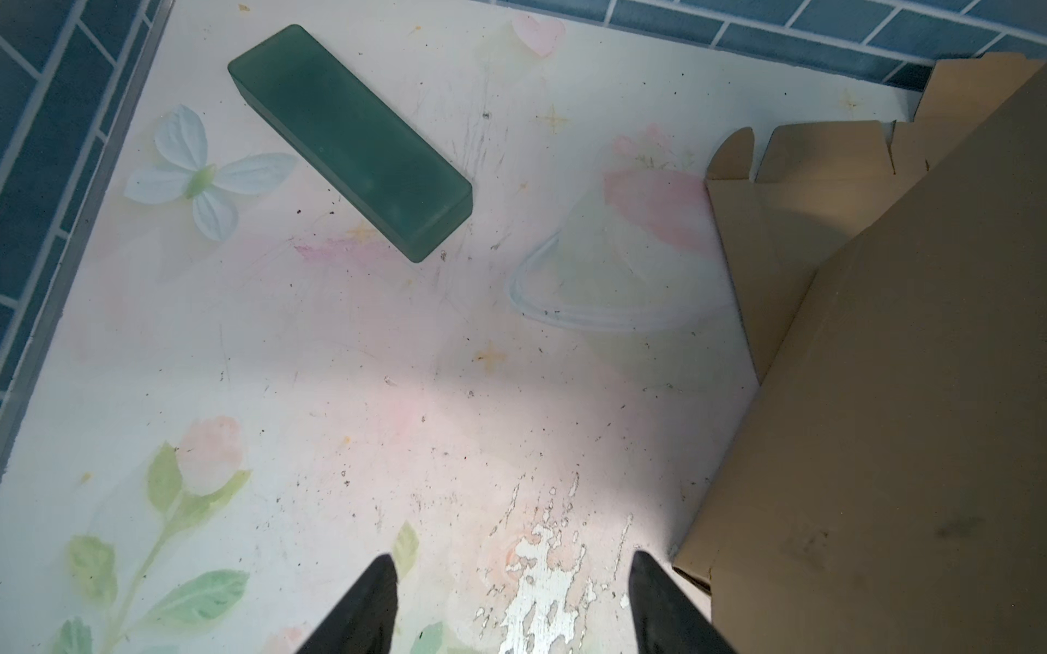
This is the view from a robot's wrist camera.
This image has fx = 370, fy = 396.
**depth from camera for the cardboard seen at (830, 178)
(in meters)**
0.360 m.

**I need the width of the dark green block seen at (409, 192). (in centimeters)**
7.1 cm.

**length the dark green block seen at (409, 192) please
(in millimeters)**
201 mm.

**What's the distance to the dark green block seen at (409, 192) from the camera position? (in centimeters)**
27.2 cm.

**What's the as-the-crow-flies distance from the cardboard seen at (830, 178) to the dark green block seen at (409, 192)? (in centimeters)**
40.3 cm.

